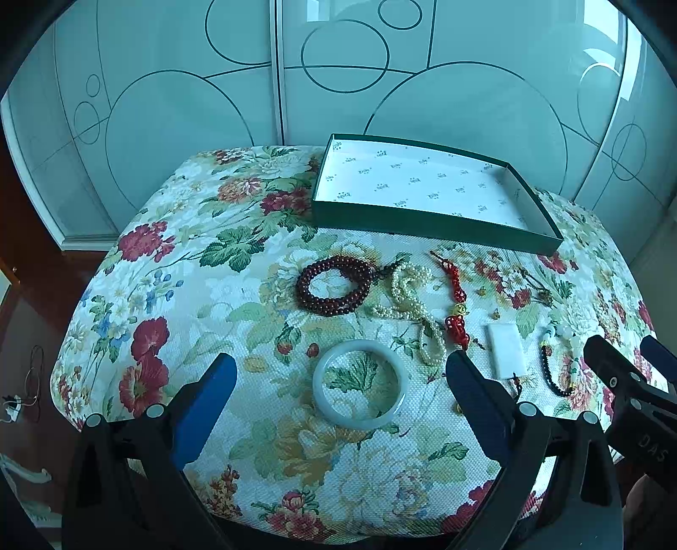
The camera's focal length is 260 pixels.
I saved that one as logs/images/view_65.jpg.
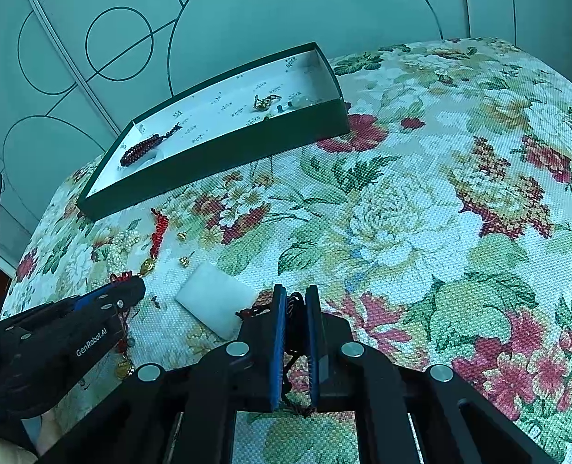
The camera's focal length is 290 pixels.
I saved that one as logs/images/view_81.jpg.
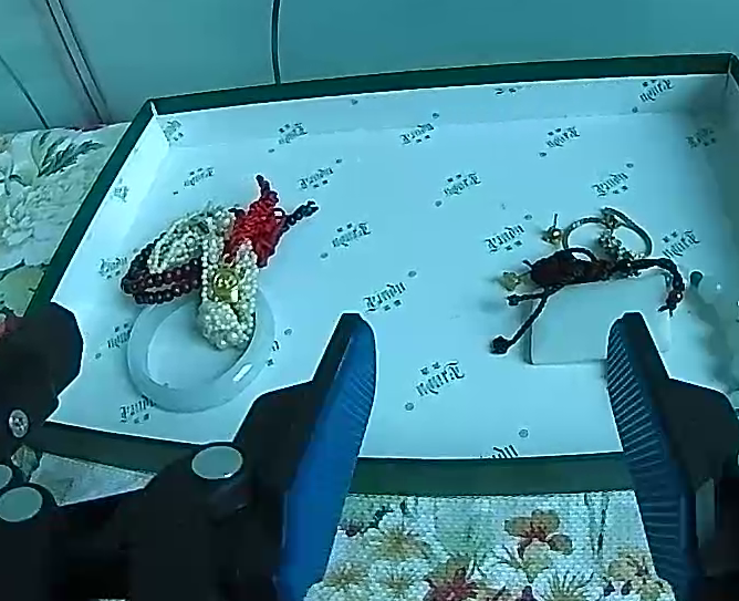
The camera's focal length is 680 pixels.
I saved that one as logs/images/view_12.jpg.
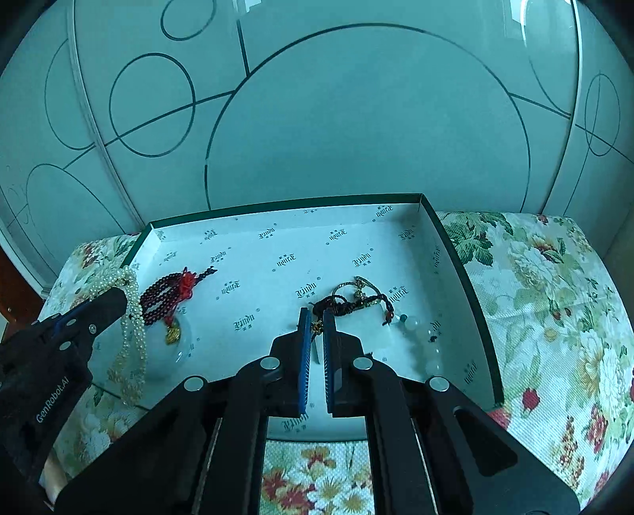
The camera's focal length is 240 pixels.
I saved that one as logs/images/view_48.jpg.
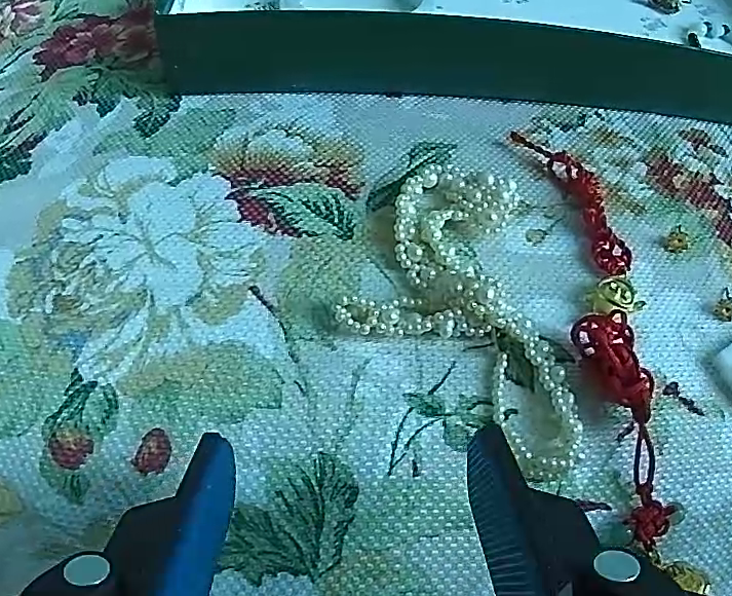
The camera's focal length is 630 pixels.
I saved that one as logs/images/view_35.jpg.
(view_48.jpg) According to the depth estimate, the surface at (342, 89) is 8.4 inches from the camera.
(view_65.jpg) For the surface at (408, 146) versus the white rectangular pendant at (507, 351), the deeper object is the surface at (408, 146).
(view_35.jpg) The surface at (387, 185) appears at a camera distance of 8.0 inches.
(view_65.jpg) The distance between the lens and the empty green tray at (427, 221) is 10.4 inches.
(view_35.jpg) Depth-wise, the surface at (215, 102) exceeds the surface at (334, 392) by 2.6 inches.
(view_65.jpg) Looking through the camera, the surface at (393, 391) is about 7.1 inches away.
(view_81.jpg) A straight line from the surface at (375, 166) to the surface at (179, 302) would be 6.7 inches long.
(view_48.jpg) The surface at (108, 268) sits 10.5 inches from the camera.
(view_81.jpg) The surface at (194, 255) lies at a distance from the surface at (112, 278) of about 3.8 inches.
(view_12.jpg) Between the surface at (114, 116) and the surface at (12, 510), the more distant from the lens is the surface at (114, 116).
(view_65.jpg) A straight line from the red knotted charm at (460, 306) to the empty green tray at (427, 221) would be 3.9 inches long.
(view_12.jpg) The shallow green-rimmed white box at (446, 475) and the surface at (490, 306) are 3.5 inches apart.
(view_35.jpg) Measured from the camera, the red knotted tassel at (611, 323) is 6.4 inches away.
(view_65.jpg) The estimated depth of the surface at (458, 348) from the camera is 8.0 inches.
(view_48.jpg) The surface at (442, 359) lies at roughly 5.9 inches from the camera.
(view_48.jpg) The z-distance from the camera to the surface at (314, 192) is 12.2 inches.
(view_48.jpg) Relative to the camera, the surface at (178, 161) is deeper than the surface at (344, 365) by 7.9 inches.
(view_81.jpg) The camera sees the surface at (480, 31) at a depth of 12.9 inches.
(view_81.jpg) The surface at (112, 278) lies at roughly 8.8 inches from the camera.
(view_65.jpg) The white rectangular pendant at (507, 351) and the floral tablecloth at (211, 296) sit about 11.0 inches from each other.
